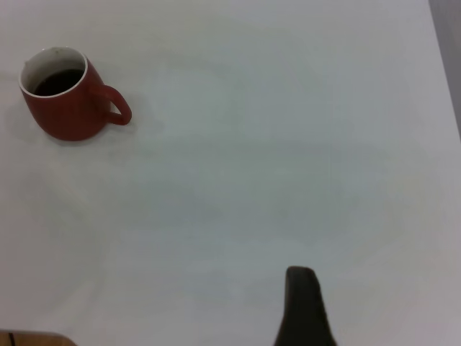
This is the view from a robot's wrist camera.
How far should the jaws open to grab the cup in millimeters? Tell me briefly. The span of the cup from edge to edge is 95 mm.
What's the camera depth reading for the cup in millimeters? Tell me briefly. The distance from the camera to the cup is 514 mm.
